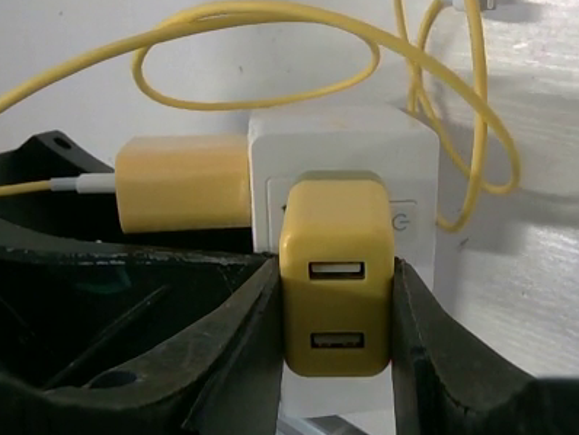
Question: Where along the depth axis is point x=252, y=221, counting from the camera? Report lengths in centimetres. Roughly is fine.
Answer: Depth: 17 cm.

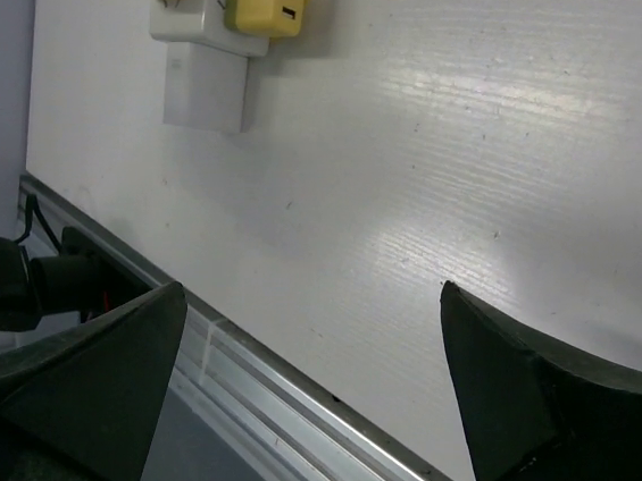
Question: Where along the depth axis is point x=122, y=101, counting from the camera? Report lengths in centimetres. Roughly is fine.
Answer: Depth: 47 cm.

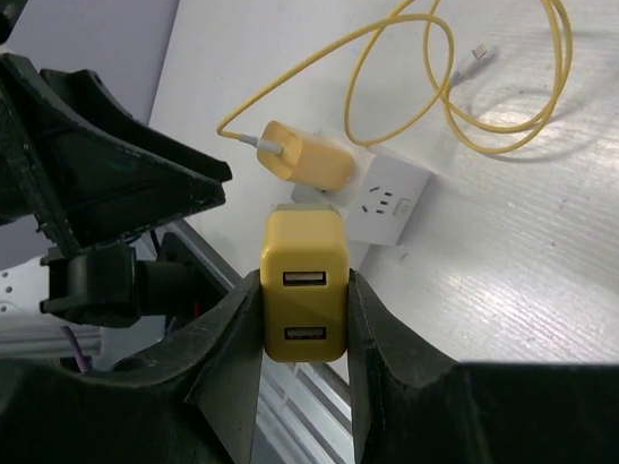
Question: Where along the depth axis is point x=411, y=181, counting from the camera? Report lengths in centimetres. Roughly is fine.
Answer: Depth: 29 cm.

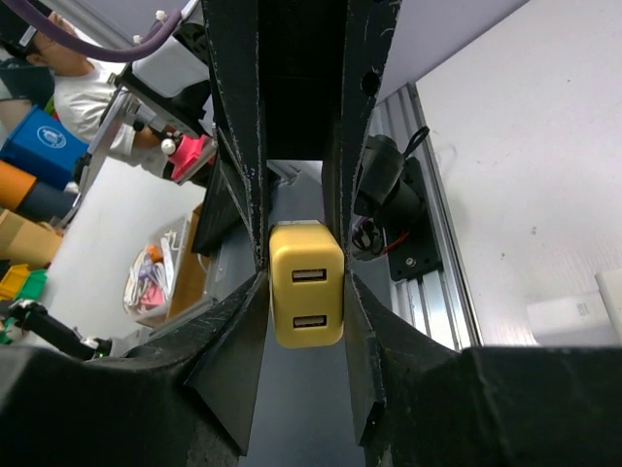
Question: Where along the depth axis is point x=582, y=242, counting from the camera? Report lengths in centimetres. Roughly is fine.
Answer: Depth: 37 cm.

